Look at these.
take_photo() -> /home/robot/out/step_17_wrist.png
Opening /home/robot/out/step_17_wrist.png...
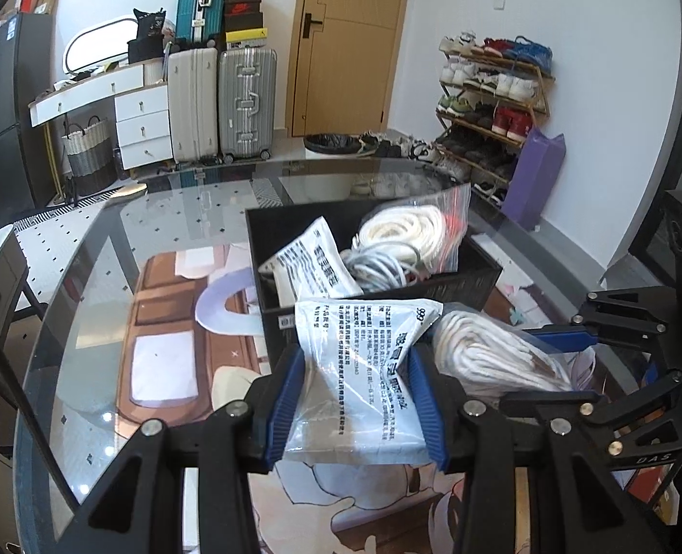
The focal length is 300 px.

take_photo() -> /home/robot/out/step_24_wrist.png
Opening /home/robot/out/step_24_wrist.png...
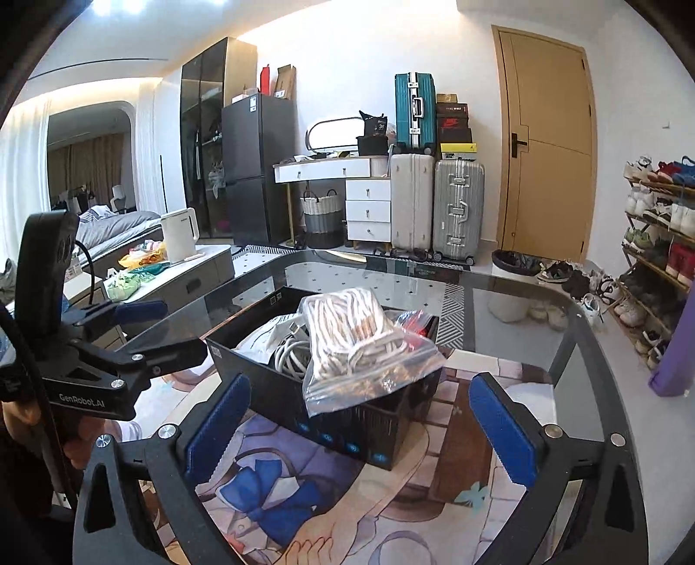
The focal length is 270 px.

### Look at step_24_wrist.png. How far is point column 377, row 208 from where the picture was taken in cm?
It's 185.1 cm away.

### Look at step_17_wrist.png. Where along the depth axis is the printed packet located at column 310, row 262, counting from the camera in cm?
Roughly 21.3 cm.

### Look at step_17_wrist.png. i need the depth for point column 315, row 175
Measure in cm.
Around 52.5 cm.

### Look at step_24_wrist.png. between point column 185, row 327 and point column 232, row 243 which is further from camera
Point column 232, row 243 is further.

